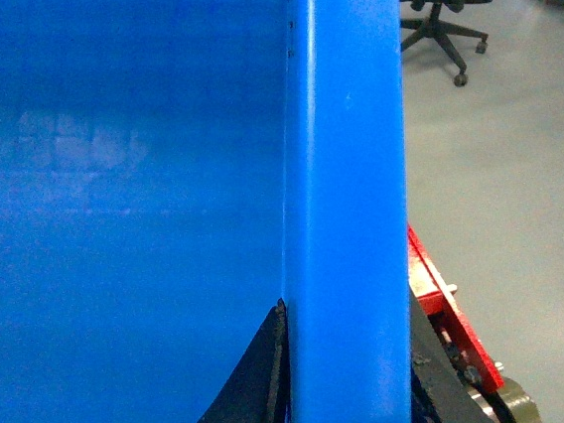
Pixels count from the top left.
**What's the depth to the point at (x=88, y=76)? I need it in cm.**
Approx. 23.4 cm.

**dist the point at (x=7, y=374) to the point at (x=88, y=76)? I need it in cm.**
Approx. 16.9 cm.

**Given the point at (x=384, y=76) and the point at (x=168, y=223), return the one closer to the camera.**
The point at (x=384, y=76).

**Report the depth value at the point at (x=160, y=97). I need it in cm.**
Approx. 23.2 cm.

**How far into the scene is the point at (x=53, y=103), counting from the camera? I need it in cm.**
Approx. 23.3 cm.

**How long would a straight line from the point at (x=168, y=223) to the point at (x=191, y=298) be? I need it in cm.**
Approx. 4.2 cm.

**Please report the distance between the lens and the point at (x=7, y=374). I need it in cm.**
Approx. 20.6 cm.

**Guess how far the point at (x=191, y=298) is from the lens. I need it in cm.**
Approx. 21.2 cm.

